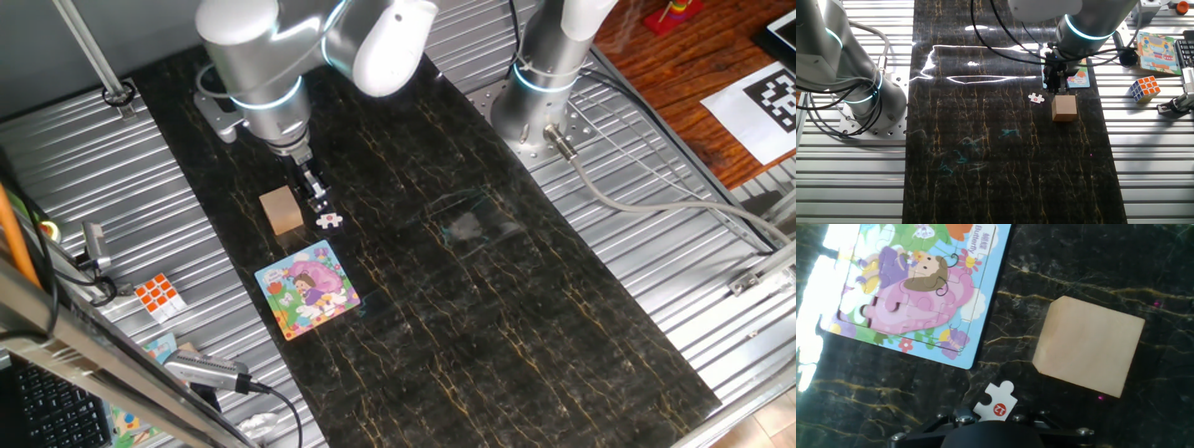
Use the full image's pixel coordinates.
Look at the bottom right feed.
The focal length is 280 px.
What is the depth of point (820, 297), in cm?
26.7
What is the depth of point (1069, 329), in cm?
20.0
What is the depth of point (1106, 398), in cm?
25.9
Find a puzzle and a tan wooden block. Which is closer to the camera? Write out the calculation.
Puzzle: pixel (914, 286), depth ≈ 26.0 cm
Tan wooden block: pixel (1089, 345), depth ≈ 19.9 cm
Compare the depths: 19.9 < 26.0
Answer: tan wooden block
